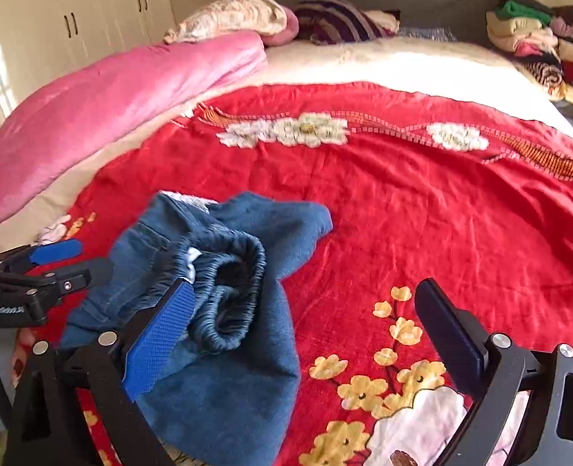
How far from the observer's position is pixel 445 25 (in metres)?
1.220

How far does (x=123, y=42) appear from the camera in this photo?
190.1cm

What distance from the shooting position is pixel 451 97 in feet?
1.490

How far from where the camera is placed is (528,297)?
15.4 centimetres

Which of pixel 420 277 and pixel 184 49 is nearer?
pixel 420 277

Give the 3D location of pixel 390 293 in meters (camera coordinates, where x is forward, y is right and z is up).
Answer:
(0.192, 0.077, -0.046)

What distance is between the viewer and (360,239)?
9.12 inches

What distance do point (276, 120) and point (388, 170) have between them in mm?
223

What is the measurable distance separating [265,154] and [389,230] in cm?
19.1

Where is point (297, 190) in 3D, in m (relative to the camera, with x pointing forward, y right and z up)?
(0.287, 0.011, 0.044)

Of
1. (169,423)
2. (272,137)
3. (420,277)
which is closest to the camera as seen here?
(169,423)

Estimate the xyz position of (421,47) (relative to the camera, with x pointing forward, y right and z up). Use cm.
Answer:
(94.5, 61.8, 84.9)

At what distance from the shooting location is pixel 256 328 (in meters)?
0.158

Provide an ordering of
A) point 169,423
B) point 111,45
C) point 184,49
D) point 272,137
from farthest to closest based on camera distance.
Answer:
point 111,45
point 184,49
point 272,137
point 169,423

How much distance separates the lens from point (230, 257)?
0.182 meters

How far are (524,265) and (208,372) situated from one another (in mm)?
267

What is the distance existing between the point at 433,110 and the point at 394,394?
0.451m

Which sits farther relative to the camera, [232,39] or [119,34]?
[119,34]

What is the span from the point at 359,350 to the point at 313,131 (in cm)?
30.9

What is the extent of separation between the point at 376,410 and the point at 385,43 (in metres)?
1.485

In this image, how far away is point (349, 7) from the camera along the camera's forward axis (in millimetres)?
1149

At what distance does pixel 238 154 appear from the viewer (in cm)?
35.5

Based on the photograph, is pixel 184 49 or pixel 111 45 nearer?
pixel 184 49
